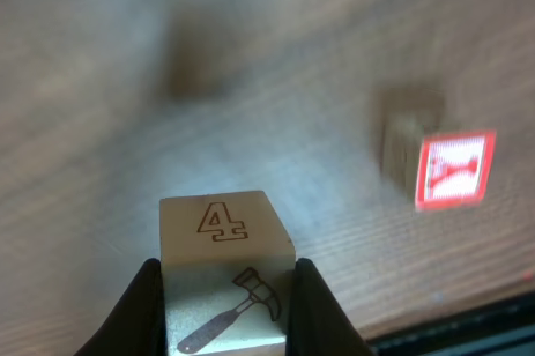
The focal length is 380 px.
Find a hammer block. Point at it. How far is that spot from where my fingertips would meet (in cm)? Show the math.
Where the fingertips would meet: at (218, 281), depth ≈ 9.5 cm
Hammer block: at (227, 244), depth ≈ 8.8 cm
Forward = object depth - fingertip depth = 8.8 - 9.5 = -0.7 cm
Right of the fingertips ≈ 0.2 cm
Down from the fingertips ≈ -1.1 cm
Total distance = √(forward² + right² + down²) = √((-0.7)² + 0.2² + (-1.1)²) = 1.3 cm
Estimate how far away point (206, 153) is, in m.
0.17
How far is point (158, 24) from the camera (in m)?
0.15
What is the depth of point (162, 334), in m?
0.09
